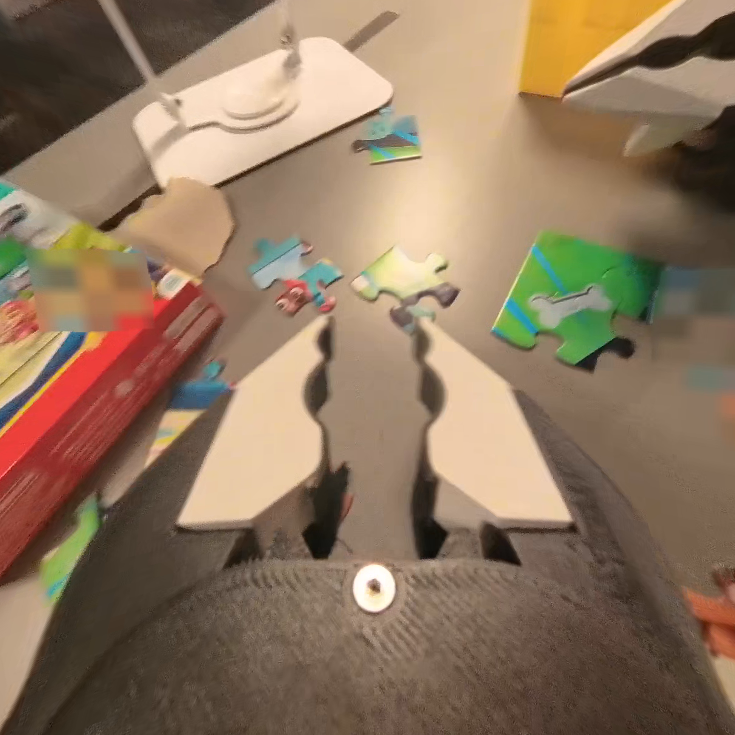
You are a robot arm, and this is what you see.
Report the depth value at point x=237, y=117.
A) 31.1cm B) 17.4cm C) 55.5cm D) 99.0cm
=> A)
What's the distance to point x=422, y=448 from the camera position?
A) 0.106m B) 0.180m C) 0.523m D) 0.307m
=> B)
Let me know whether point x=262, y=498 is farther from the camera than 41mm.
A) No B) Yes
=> B)
